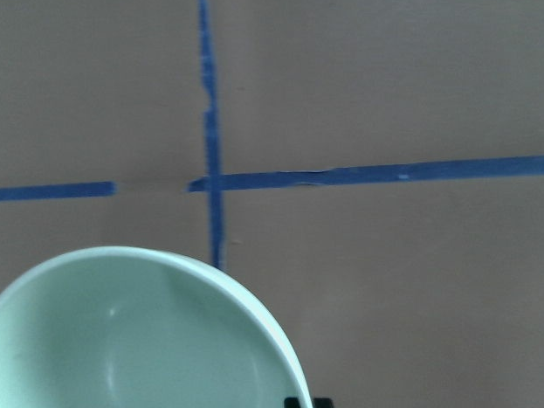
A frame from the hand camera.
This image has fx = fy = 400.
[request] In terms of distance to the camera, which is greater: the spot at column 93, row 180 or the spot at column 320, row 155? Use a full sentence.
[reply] Of the spot at column 93, row 180 and the spot at column 320, row 155, the one sitting further away is the spot at column 93, row 180.
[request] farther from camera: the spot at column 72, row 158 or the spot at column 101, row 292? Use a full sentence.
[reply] Comparing how far the spot at column 72, row 158 and the spot at column 101, row 292 are from the camera, the farther is the spot at column 72, row 158.
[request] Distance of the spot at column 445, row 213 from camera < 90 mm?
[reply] no
